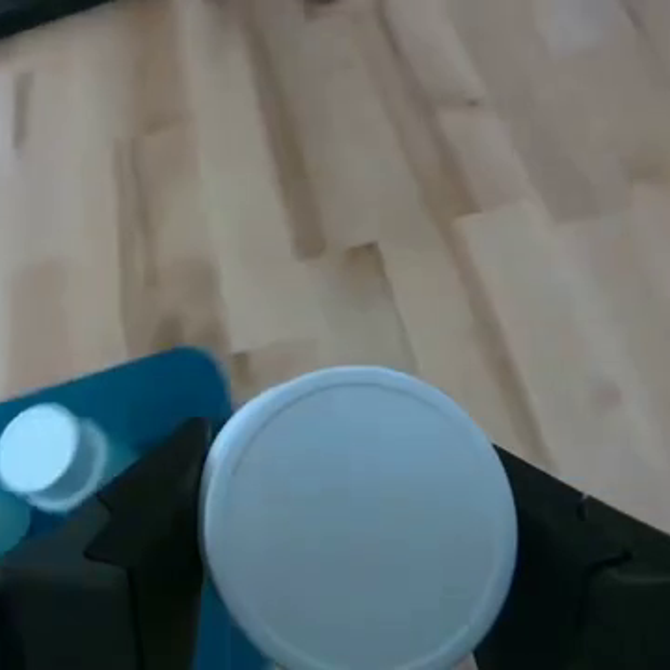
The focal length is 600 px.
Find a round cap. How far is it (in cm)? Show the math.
Pixel: (361, 518)
Endpoints: (201, 518), (514, 518)
Size in the image = 514 − 201 = 313 px
True size ≈ 3.8 cm
Depth = focal length × true size / size in the image = 600 × 3.8 / 313 = 7.3 cm
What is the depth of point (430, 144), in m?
0.35
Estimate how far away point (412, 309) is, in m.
0.31
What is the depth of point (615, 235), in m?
0.30
